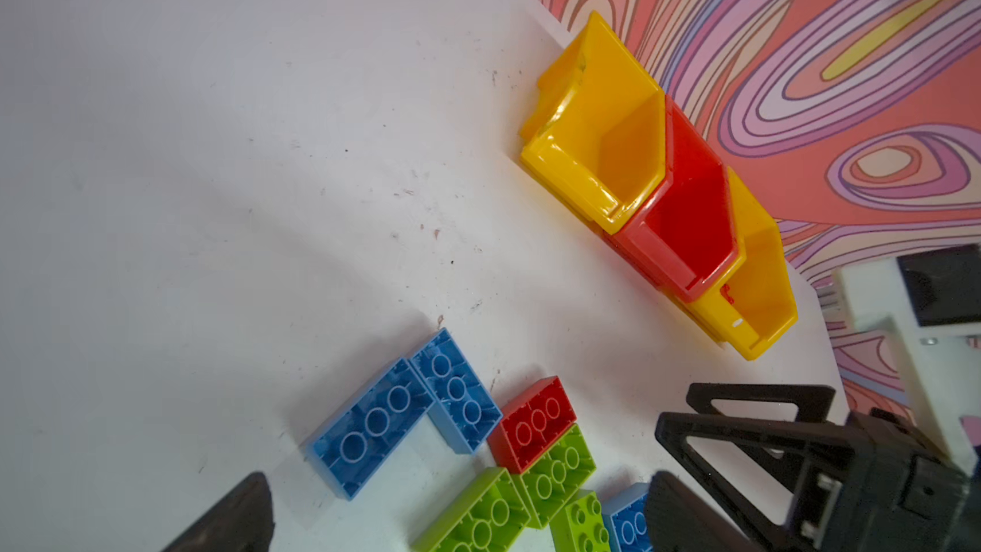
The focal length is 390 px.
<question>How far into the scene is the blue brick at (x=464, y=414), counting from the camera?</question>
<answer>0.229 m</answer>
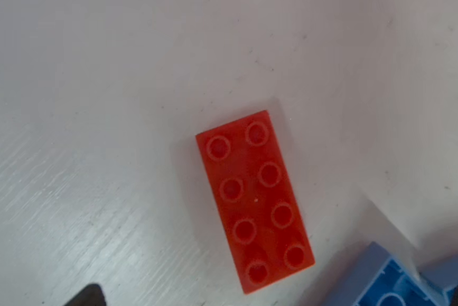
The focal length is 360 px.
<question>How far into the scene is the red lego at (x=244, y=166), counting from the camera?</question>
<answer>0.150 m</answer>
